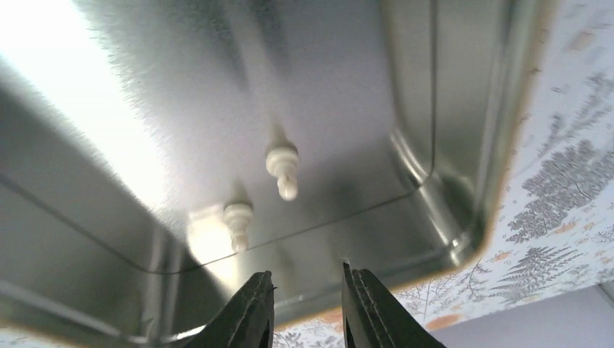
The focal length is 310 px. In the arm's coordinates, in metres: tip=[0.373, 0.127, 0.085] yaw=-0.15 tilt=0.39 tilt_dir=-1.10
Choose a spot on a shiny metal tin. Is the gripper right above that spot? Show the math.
Shiny metal tin: pixel (449, 145)
Going straight down, the gripper lands at: (279, 144)
Offset right in the picture ≈ 0.092 m
Offset up in the picture ≈ -0.015 m
Picture right, in the arm's axes = (cos(yaw), sin(yaw)) = (cos(-0.15), sin(-0.15)) = (0.989, -0.149)
Picture up, in the arm's axes = (-sin(yaw), cos(yaw)) = (0.149, 0.989)
Move = offset right × picture right + offset up × picture up = 0.092 × (0.989, -0.149) + (-0.015) × (0.149, 0.989) = (0.089, -0.029) m
Goal = tip + move = (0.373, 0.127) + (0.089, -0.029) = (0.462, 0.098) m
Length of the move = √(0.089² + (-0.029)²) = 0.094 m
Lined up (within 0.02 m)? 0.094 ≥ 0.02, so no
